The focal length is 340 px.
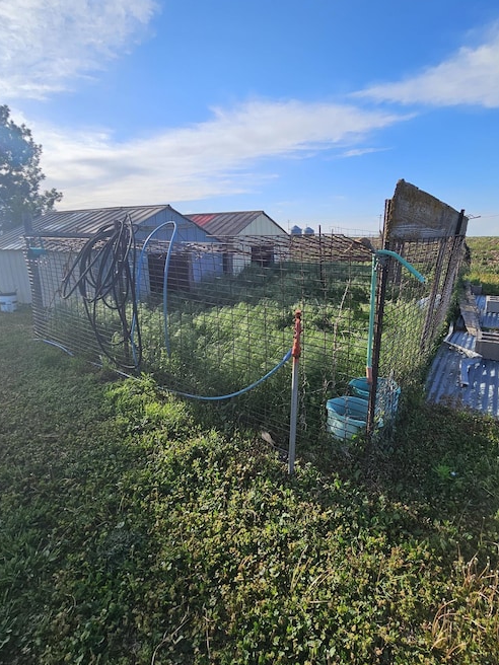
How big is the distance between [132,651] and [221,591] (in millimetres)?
519

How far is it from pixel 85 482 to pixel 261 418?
1.72 metres

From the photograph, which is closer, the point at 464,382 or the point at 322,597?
the point at 322,597

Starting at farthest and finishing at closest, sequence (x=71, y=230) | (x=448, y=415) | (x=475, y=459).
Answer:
(x=71, y=230), (x=448, y=415), (x=475, y=459)

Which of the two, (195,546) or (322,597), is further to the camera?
(195,546)

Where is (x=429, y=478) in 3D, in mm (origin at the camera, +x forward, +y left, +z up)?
(2966, -1559, -1249)

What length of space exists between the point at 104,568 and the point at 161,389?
2.25m

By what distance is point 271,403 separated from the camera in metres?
3.77

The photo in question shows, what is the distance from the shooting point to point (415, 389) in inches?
168

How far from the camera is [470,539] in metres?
2.41

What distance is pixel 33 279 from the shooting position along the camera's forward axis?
6711mm

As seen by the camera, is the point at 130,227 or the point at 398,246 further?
the point at 130,227

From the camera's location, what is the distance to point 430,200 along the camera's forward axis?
3.30 metres

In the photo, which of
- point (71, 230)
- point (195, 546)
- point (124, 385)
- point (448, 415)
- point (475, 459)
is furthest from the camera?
point (71, 230)

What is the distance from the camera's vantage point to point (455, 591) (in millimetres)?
2092

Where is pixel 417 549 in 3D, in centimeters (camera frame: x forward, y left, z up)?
(234, -113, -144)

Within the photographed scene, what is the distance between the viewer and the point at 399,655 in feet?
6.00

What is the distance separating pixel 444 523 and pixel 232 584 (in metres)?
1.56

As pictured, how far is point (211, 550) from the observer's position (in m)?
2.46

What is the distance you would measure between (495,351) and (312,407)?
3536mm

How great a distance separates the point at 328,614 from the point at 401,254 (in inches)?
103

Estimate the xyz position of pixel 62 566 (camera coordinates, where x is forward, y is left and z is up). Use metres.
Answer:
(2.52, 1.25, -1.56)

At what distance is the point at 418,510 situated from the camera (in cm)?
266
